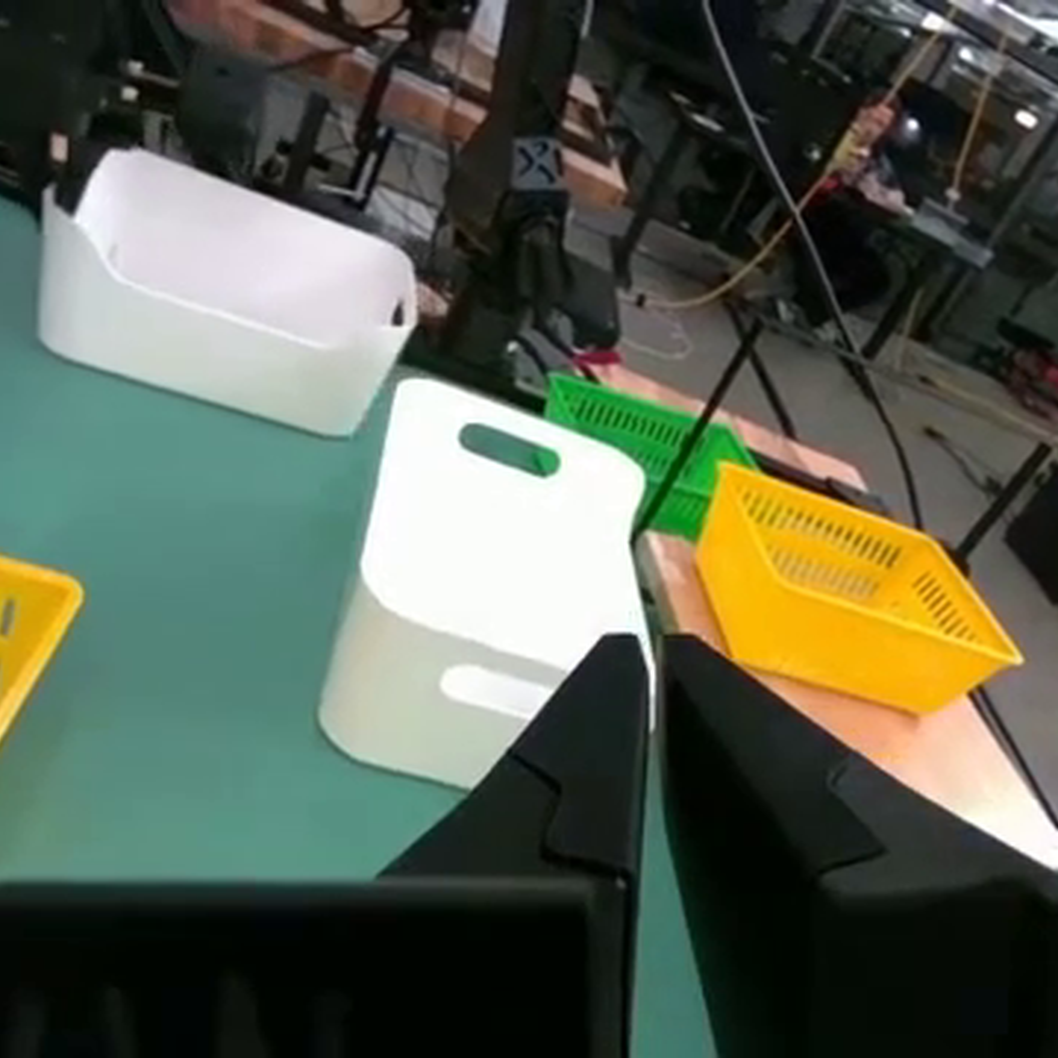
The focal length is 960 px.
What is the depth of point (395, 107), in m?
1.476
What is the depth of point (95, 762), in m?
0.317
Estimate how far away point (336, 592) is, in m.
0.441
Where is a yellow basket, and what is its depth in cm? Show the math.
Location: (850, 606)
Edges: (697, 548), (1011, 664)
Span in the image = sqrt((1011 - 697)^2 + (664 - 548)^2) = 335 px
Actual span ≈ 16.4 cm
Distance = focal length * actual span / span in the image = 960 * 16.4 / 335 = 47.0 cm
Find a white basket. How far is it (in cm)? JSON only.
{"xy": [216, 260], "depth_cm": 58.2}
